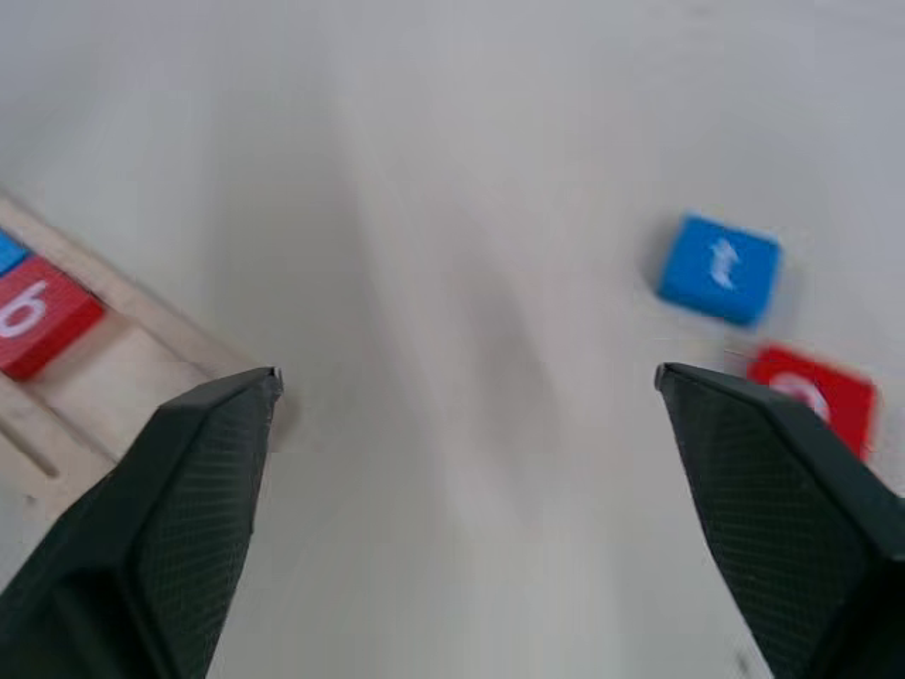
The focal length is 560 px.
1. The blue block near column 721, row 268 to the red block near column 837, row 395, how far? Reply in plain English.
2.0 inches
2. Width of the blue block near column 721, row 268 please. Reply in plain English.
Approximately 1.3 inches.
3. Which object lies further away from the lens, the red block near column 837, row 395 or the blue block near column 721, row 268? Reply in plain English.
The blue block, it's more distant.
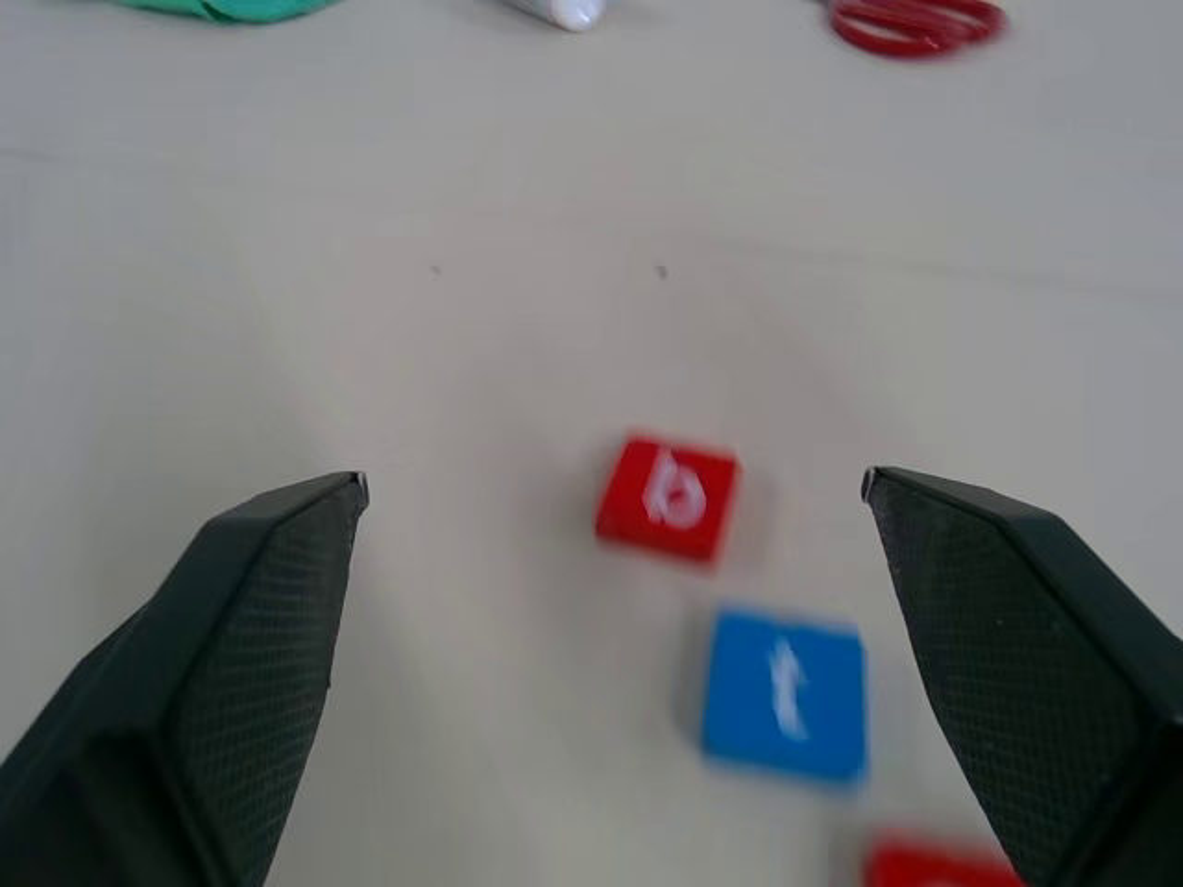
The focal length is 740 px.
4. The blue block near column 786, row 684 to the red block near column 668, row 498, how far? Reply in plain English.
2.2 inches
5. Width of the red block near column 668, row 498 please. Reply in plain English.
Approximately 1.3 inches.
6. Which object lies further away from the lens, the red block near column 668, row 498 or the blue block near column 786, row 684? Reply in plain English.
The red block, it's more distant.
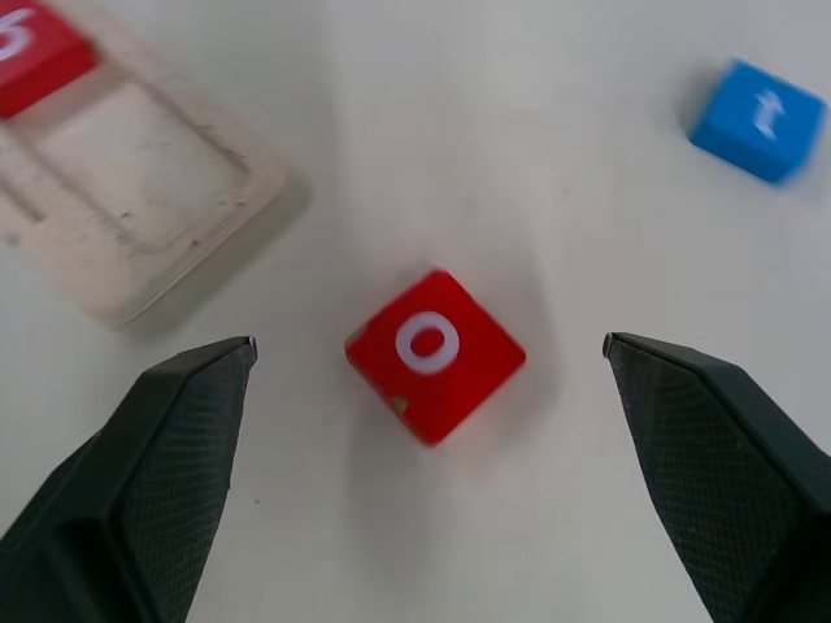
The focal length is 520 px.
7. The blue block near column 760, row 123 to the red block near column 434, row 353, how far? Reply in plain English.
4.9 inches
8. Which object lies further away from the lens, the red block near column 434, row 353 or the blue block near column 760, row 123? Reply in plain English.
The blue block, it's more distant.
